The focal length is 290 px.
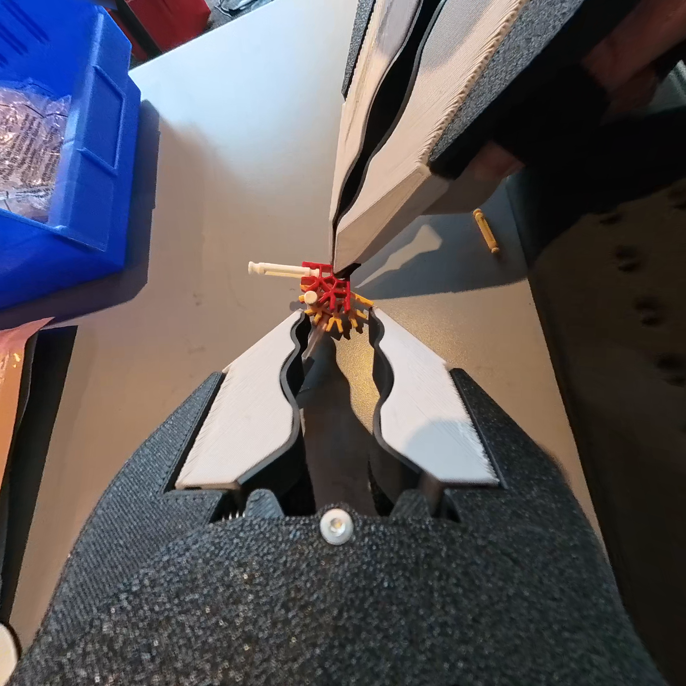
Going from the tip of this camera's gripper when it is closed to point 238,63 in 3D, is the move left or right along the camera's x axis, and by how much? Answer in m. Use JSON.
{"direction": "left", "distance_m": 0.087}

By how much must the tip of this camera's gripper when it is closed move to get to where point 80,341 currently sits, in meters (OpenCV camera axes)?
(-0.193, 0.014, 0.061)

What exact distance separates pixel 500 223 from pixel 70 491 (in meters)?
0.30

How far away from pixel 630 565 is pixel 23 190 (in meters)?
0.37

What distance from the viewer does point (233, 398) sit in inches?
3.28

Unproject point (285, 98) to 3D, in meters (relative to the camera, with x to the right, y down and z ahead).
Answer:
(-0.043, -0.181, 0.213)

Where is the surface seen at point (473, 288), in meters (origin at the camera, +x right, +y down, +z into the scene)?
(0.065, -0.027, 0.143)

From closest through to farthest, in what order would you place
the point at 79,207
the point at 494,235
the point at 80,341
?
the point at 494,235 → the point at 79,207 → the point at 80,341

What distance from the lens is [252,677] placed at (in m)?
0.04

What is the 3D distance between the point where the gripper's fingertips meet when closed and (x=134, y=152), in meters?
0.26

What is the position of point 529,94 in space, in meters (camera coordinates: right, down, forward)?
(0.044, -0.059, 0.068)

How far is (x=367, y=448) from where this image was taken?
0.14m

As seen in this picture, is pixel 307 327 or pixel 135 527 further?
pixel 307 327

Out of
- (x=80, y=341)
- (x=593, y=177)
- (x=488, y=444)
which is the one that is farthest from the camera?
(x=80, y=341)

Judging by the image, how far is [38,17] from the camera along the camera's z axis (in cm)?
21.8

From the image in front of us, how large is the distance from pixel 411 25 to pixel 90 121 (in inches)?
8.80

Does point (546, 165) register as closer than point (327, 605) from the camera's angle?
No

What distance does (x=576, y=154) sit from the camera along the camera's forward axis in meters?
0.12

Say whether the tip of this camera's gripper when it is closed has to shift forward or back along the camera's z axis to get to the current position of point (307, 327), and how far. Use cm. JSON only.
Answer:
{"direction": "back", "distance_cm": 2.7}

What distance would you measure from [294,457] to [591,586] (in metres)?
0.06

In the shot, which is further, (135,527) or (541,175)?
(541,175)

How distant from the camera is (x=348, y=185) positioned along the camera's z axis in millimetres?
116

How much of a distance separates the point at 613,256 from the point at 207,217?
231 mm

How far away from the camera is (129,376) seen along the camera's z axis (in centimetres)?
19.1

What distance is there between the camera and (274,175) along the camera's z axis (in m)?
0.20

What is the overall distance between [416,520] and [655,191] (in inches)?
6.09

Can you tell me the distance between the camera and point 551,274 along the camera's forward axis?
12.2cm
